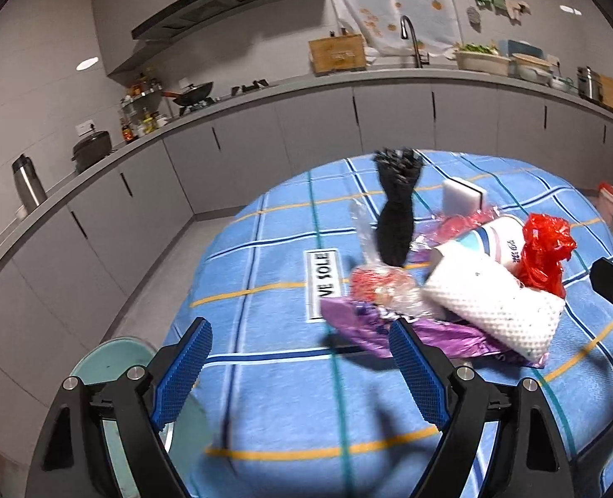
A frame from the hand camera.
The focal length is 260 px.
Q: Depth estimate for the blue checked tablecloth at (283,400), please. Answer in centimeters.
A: 15.5
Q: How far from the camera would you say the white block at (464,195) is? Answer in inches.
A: 9.9
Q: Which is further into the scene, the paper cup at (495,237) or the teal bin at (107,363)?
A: teal bin
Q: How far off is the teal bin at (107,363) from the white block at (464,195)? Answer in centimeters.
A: 51.1
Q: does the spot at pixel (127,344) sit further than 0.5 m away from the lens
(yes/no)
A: no
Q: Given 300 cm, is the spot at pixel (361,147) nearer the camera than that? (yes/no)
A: yes
